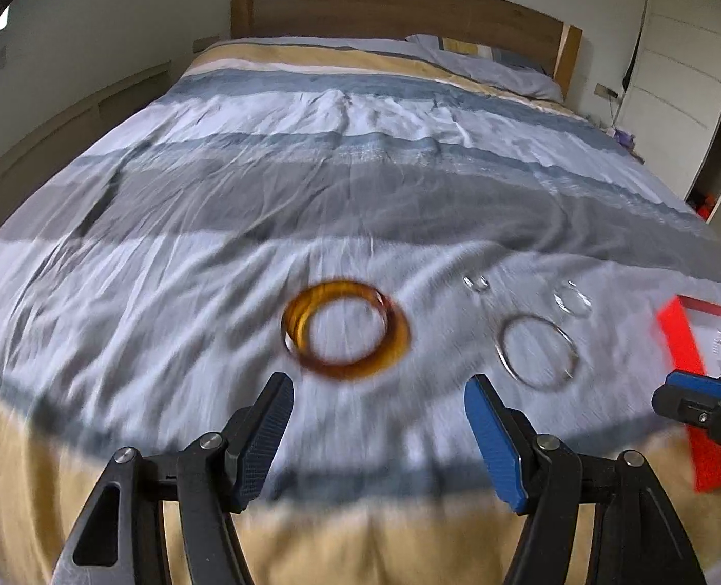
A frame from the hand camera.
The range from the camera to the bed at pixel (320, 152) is 15.4 inches.
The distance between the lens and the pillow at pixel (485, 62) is 42.3 inches.
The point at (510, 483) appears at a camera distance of 2.5 inches.
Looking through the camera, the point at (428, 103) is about 26.0 inches away.
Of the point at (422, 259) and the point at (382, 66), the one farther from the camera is the point at (382, 66).
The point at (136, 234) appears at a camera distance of 10.2 inches.
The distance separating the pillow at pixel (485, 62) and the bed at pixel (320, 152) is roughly 49.6 inches.
